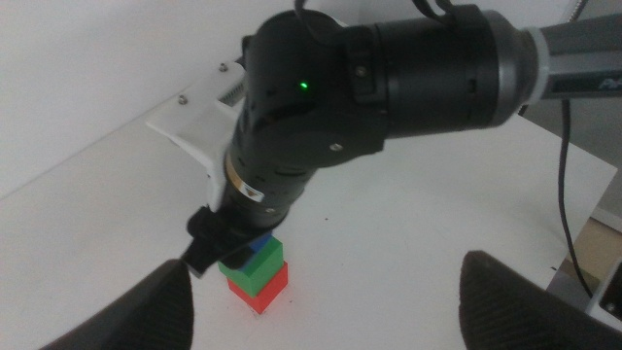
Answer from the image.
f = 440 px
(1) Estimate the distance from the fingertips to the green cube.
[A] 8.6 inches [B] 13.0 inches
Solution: [B] 13.0 inches
